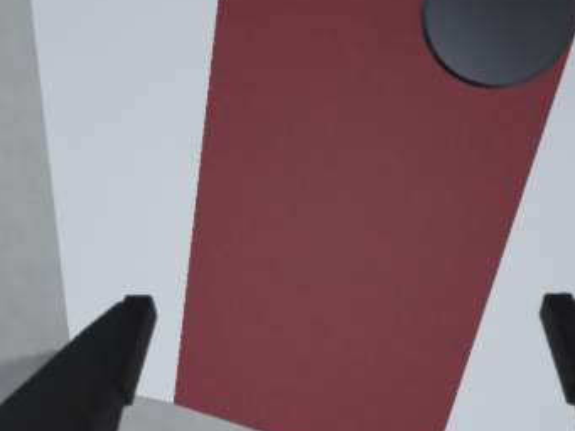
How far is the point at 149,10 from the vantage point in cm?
44.0

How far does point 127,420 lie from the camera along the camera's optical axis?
1757mm

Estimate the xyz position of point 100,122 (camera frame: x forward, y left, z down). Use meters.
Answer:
(0.486, 0.136, -0.069)

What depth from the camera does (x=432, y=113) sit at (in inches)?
16.15

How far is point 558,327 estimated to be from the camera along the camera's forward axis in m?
0.119

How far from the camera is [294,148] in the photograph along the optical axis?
44.8cm

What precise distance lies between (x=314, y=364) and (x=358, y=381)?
3.6 cm

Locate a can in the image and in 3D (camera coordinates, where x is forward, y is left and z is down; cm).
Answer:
(499, 9), at (34.1, -11.5, -11.1)

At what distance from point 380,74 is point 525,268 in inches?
6.46

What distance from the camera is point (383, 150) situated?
43.0cm

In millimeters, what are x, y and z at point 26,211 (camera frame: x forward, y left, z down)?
(1572, 603, -12)

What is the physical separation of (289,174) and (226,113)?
0.060m

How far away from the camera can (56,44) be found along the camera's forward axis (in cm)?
47.0

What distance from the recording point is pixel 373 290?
476mm
